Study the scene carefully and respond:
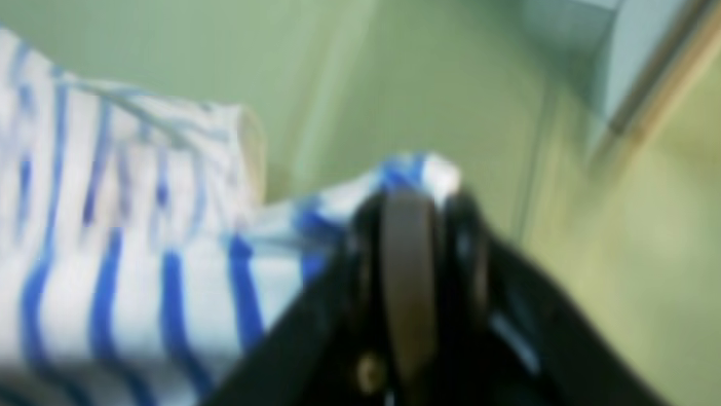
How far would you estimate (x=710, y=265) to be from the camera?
0.992ft

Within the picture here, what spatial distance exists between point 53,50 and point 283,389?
364 mm

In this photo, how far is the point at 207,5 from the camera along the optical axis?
0.39 metres

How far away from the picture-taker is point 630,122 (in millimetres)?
331

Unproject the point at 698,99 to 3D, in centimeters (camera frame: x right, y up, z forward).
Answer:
(22.9, 7.1, 36.3)

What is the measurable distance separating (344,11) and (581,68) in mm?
162

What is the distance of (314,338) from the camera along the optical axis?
3.13 inches

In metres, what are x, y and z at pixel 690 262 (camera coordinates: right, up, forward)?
(0.193, -0.034, 0.304)

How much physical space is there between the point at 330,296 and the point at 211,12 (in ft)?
1.12

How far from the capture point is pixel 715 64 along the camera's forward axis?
379 mm

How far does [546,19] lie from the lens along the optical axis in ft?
1.28

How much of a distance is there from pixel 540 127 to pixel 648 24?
0.08 m

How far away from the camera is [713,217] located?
31.8 cm

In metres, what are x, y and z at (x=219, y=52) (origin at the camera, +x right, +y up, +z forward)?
(-0.085, 0.091, 0.377)

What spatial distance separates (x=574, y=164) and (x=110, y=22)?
0.30 m

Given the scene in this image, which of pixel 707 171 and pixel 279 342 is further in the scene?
pixel 707 171

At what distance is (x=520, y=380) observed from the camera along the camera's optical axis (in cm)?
7.7

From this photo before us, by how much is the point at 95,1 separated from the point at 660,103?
0.35 metres

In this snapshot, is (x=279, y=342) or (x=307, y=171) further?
(x=307, y=171)

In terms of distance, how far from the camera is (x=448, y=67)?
374 mm

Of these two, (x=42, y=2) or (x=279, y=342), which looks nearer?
(x=279, y=342)
